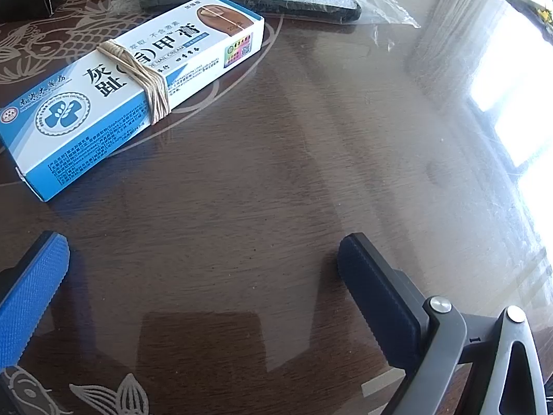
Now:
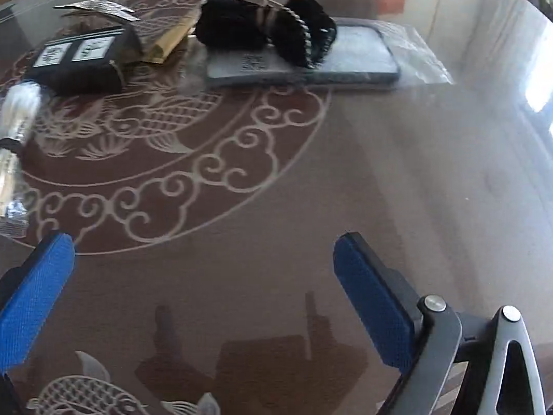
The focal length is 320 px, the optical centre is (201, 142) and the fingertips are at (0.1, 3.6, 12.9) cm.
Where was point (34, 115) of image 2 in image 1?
out of view
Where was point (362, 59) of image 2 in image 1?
out of view
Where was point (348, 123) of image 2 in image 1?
[300, 51]
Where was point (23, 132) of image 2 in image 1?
out of view
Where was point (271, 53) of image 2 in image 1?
out of view
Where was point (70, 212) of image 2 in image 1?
out of view
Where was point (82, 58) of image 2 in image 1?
out of view
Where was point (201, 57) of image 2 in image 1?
out of view
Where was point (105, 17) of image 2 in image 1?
out of view
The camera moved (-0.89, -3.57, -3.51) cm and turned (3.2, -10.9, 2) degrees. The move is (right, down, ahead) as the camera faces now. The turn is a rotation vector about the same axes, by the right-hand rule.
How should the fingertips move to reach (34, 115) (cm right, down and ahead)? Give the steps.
Match in image 1: out of view, so can't triangulate
Depth by eye ≈ 25.1 cm
Right of the camera ≈ -14.5 cm
Down from the camera ≈ -2.4 cm
From the fingertips = (right, down, depth) - fingertips = (-14.5, -2.4, 25.1) - (0.1, 3.6, 12.9) = (-14.6, -6.0, 12.2) cm
Between the fingers? no
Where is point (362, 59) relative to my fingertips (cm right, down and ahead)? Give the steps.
Match in image 1: out of view, so can't triangulate
Depth by eye ≈ 23.0 cm
Right of the camera ≈ 13.1 cm
Down from the camera ≈ -6.8 cm
From the fingertips = (right, down, depth) - fingertips = (13.1, -6.8, 23.0) - (0.1, 3.6, 12.9) = (13.0, -10.4, 10.1) cm
Between the fingers? no
